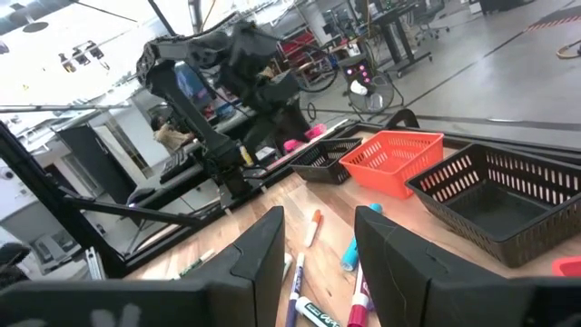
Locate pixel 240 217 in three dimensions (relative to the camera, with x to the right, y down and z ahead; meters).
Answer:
(-0.121, 0.124, 0.690)

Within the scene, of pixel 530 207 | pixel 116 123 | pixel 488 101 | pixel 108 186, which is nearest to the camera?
pixel 530 207

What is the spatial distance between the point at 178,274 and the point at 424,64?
4.419 m

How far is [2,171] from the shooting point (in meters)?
3.197

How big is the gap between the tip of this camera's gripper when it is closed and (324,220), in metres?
0.399

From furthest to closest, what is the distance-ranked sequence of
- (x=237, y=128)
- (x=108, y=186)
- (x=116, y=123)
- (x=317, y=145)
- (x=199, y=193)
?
(x=116, y=123) → (x=108, y=186) → (x=237, y=128) → (x=199, y=193) → (x=317, y=145)

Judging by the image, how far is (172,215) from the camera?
72.6 cm

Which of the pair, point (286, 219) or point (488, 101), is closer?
point (286, 219)

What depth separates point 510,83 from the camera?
2.606 m

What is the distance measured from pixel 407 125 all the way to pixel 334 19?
3.638 m

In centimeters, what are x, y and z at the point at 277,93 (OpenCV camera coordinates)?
(-2.6, -12.7, 52.4)

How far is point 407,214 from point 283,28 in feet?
12.628

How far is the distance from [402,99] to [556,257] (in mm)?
3456

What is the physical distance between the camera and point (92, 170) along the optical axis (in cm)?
324.9

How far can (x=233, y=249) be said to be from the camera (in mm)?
71

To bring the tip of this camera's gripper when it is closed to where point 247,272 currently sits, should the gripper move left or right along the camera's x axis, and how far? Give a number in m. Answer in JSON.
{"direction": "left", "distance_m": 0.020}

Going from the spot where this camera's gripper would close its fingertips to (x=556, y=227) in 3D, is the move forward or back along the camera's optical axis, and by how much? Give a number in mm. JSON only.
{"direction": "forward", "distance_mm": 140}

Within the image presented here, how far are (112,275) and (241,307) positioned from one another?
820mm

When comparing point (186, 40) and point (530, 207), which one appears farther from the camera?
point (186, 40)

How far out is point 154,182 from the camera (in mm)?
1239

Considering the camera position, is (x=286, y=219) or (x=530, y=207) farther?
(x=286, y=219)

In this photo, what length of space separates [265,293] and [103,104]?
4357mm

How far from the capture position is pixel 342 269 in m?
0.376

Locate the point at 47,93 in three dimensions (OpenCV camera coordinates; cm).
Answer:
(-288.4, -84.2, 343.5)

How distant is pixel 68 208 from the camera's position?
2.140 feet

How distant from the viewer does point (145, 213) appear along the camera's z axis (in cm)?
70.3

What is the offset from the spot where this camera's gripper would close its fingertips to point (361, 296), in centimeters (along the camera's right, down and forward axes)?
(6.3, 12.0, 19.9)
